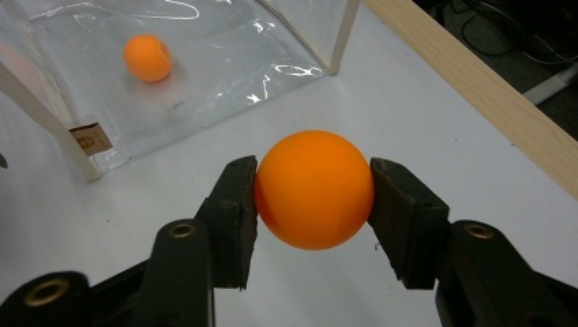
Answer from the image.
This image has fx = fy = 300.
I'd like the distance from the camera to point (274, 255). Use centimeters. Approx. 22.2 cm.
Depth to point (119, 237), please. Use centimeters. Approx. 21.6 cm.
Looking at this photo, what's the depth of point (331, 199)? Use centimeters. Approx. 8.4 cm.
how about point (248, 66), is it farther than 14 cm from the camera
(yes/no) Yes.
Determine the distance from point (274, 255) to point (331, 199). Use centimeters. Approx. 15.2 cm.
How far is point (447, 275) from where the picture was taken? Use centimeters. Approx. 6.9 cm.
